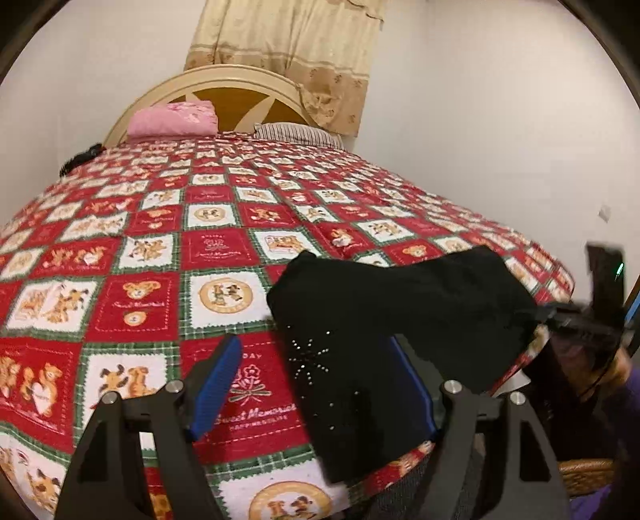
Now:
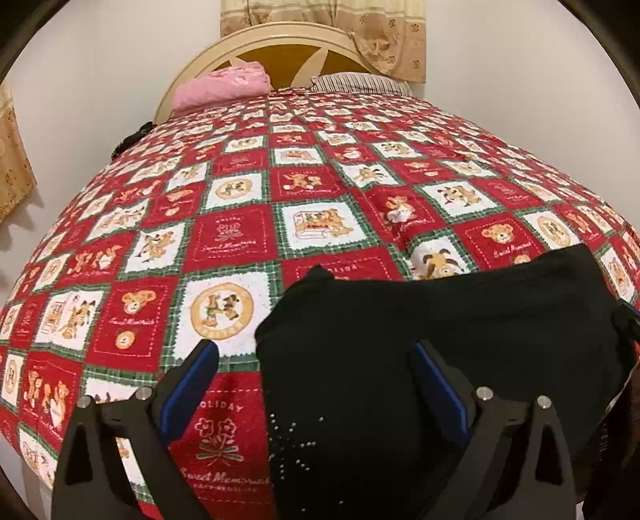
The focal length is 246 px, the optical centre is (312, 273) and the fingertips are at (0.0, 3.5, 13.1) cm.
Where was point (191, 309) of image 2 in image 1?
[200, 294]
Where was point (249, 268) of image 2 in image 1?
[241, 269]
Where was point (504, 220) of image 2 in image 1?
[419, 243]
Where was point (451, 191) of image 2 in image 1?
[378, 226]
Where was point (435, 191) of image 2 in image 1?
[367, 226]
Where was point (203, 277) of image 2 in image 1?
[202, 273]
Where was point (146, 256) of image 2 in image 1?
[139, 256]
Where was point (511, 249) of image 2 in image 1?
[425, 259]
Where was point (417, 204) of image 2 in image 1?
[354, 234]
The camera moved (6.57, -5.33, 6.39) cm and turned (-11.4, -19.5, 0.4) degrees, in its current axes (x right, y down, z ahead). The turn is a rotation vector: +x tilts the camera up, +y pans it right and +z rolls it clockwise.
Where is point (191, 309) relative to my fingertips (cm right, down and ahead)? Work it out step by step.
Match in image 1: (200, 294)
Lens distortion: small
Corrected for the turn = (200, 294) rotated by (11.4, 19.5, -0.4) degrees = (291, 245)
Parallax in x = 291 − 191 = 100 px
Pixels from centre = 291 − 312 = -21 px
Depth = (focal length × move right − pixels from centre × move ahead) / parallax = (246 × 6.57 − (-21) × 6.39) / 100 = (1616.22 − (-134.19)) / 100 = 1750.41 / 100 = 17.5 cm
Right of the camera ≈ -9.5 cm
Down from the camera ≈ 2.8 cm
Offset = (right, down, depth) − fingertips = (-9.5, 2.8, 17.5) − (0.0, 3.5, 13.1) = (-9.5, -0.7, 4.4) cm
Between the fingers? no
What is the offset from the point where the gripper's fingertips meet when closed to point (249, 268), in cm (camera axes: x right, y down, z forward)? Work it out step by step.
Match in image 1: (241, 269)
Lens distortion: small
Corrected for the turn = (241, 269) rotated by (11.4, 19.5, -0.4) degrees = (326, 220)
Parallax in x = 326 − 249 = 77 px
Pixels from centre = 326 − 312 = 14 px
Depth = (focal length × move right − pixels from centre × move ahead) / parallax = (246 × 6.57 − 14 × 6.39) / 77 = (1616.22 − 89.46) / 77 = 1526.76 / 77 = 19.8 cm
Right of the camera = (x − centre x) × depth / focal length = (249 − 312) × 19.8 / 246 = -5.1 cm
Down from the camera = (y − centre y) × depth / focal length = (268 − 273) × 19.8 / 246 = -0.4 cm
Offset = (right, down, depth) − fingertips = (-5.1, -0.4, 19.8) − (0.0, 3.5, 13.1) = (-5.1, -3.9, 6.7) cm
Between the fingers? no
